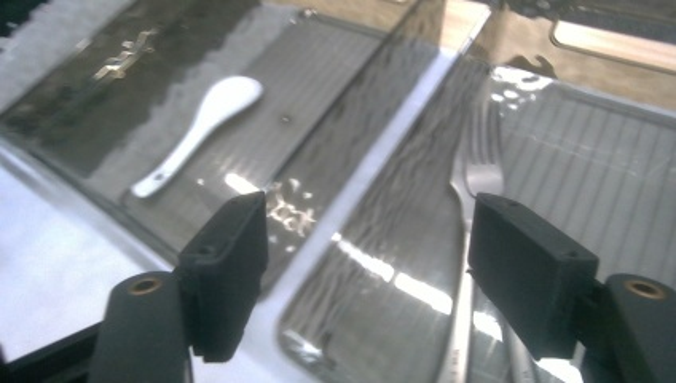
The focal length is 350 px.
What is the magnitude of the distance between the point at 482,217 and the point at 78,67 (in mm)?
291

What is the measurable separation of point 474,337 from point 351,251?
8.7 cm

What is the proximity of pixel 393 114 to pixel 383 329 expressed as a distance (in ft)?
0.51

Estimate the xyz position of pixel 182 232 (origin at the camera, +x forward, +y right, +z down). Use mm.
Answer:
(247, -111, 29)

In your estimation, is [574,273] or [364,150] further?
[364,150]

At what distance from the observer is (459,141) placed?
0.823ft

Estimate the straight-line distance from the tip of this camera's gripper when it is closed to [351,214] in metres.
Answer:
0.04

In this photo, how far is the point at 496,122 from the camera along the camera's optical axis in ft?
0.84

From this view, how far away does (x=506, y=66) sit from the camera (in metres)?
0.28

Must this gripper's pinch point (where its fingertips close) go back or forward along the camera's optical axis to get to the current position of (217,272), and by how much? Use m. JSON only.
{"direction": "back", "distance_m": 0.048}

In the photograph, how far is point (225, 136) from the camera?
11.17 inches

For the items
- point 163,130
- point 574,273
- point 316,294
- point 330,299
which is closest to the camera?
point 574,273

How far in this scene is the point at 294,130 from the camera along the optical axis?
277 mm

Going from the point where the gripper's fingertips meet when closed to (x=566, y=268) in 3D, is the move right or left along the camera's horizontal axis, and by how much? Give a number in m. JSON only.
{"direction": "right", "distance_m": 0.034}

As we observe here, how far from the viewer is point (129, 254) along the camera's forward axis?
248 millimetres

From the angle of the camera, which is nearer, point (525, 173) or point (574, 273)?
point (574, 273)

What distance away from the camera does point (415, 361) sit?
188 millimetres

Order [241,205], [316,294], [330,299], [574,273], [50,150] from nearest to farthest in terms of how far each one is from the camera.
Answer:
[574,273] < [241,205] < [316,294] < [330,299] < [50,150]

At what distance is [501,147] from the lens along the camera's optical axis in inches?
9.62

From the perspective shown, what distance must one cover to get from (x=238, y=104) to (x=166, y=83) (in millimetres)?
54

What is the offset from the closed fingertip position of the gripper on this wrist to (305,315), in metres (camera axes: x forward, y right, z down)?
(0.036, -0.023, 0.046)

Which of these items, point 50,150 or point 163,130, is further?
point 163,130

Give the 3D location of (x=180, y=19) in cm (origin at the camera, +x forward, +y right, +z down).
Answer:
(29.6, -13.5, -14.7)

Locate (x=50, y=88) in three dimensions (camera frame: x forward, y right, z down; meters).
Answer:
(0.238, -0.199, -0.071)

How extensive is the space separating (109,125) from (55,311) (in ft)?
0.43

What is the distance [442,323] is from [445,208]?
0.07 metres

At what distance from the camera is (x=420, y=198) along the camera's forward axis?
0.766 ft
